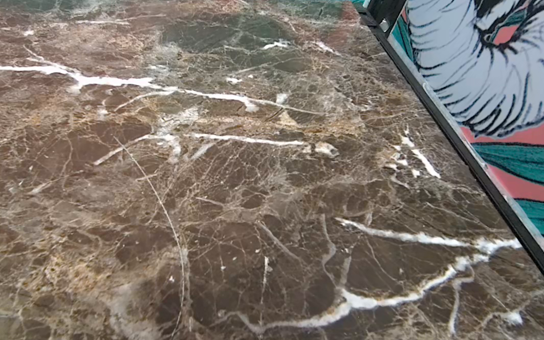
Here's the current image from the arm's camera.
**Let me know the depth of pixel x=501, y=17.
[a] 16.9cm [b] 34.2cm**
[b] 34.2cm

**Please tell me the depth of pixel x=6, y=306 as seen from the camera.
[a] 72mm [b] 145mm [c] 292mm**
[b] 145mm

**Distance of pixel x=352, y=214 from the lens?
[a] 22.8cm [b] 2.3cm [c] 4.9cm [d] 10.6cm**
[a] 22.8cm

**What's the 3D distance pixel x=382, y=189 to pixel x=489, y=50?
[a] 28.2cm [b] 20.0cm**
[b] 20.0cm

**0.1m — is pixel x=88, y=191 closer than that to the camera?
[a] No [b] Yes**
[a] No

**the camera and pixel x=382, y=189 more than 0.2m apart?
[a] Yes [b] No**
[a] Yes

